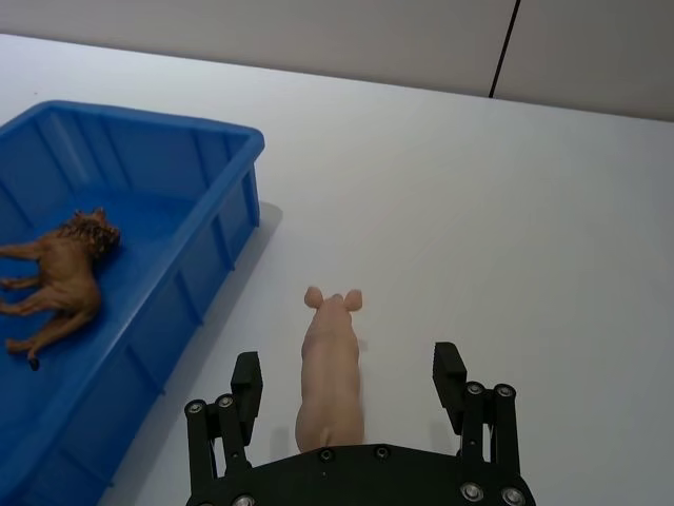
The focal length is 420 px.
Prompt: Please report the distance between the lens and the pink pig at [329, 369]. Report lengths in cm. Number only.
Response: 18.4

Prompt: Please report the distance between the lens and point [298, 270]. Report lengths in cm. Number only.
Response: 29.5

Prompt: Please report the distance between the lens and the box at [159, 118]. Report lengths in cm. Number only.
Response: 29.4

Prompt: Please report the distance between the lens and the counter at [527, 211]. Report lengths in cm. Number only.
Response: 34.5

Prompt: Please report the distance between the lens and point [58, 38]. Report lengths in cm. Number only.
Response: 56.8

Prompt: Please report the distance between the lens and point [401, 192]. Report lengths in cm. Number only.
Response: 36.0

